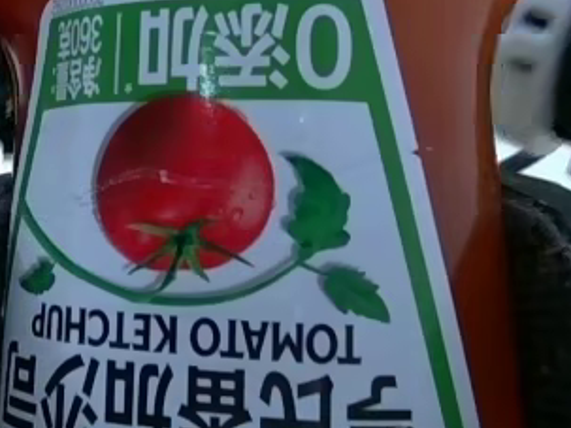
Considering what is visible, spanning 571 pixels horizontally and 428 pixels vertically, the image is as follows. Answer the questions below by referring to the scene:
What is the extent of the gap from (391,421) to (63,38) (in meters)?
0.05

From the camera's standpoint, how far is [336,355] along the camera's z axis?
7.0 cm

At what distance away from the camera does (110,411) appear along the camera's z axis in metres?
0.07

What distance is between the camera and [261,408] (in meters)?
0.07

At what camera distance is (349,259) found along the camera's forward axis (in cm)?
7.0

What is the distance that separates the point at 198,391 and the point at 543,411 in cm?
3.5

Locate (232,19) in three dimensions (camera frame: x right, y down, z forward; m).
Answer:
(-0.005, -0.018, 0.068)

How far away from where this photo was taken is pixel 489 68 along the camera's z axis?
0.08 m

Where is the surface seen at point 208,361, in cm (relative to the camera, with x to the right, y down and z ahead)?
(-0.7, 1.3, 6.9)

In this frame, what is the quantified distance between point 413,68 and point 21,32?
0.04m

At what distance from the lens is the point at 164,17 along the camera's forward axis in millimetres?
69

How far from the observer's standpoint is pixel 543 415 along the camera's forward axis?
3.19 inches

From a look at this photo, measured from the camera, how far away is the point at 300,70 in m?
0.07

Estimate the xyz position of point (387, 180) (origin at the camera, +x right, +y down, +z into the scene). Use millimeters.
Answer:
(9, -3, 71)

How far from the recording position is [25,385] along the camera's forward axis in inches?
2.92

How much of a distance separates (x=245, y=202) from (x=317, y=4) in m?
0.02
